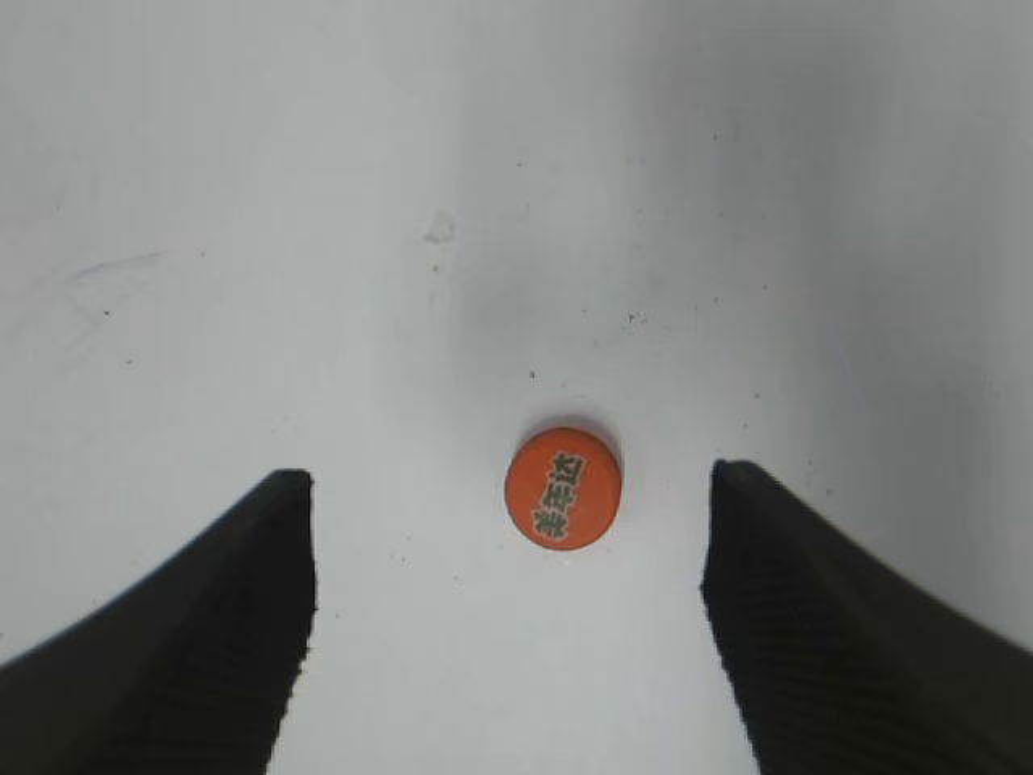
the orange cap located at (565, 475) measured width	29 millimetres
the orange cap located at (565, 475) range from camera	197 millimetres
